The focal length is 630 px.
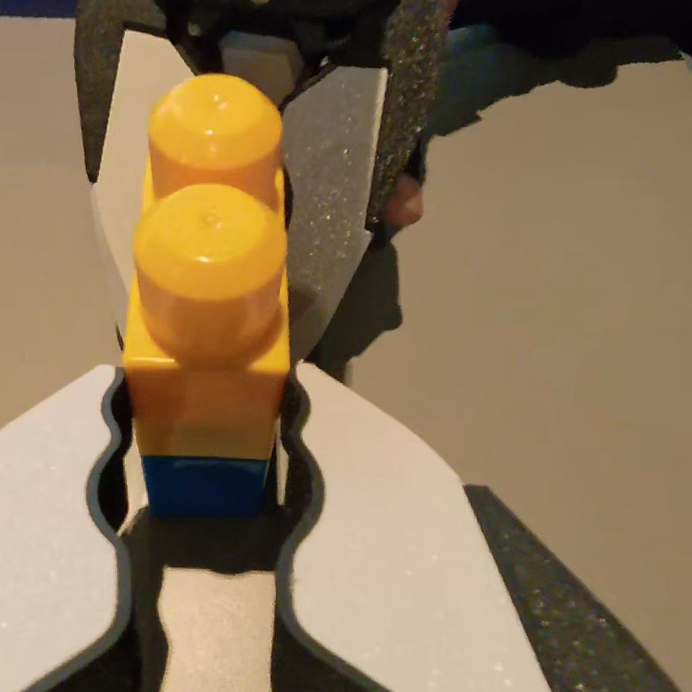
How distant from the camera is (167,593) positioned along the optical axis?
0.514 feet

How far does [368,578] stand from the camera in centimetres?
7.9

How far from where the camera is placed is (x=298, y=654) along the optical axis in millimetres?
68

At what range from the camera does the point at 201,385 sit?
115mm

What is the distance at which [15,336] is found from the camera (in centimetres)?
19.6

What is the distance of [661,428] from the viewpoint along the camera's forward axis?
0.23m

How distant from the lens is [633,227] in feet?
0.94

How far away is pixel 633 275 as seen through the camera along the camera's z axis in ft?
0.88

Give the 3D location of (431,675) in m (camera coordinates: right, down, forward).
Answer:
(0.009, 0.036, 0.068)

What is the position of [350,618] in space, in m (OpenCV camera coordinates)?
(0.000, 0.033, 0.073)

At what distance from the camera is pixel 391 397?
0.21m
